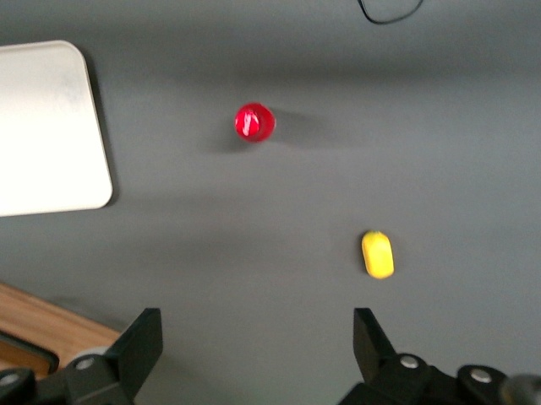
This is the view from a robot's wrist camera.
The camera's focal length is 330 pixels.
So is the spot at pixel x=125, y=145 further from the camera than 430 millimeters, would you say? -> Yes.
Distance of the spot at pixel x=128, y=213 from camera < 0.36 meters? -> No.
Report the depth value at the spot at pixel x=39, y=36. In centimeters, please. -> 50.1 centimeters.
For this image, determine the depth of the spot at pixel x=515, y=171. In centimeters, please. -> 53.6 centimeters.
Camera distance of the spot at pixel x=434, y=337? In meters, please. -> 0.615 meters.
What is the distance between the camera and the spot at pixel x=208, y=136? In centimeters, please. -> 53.2 centimeters.
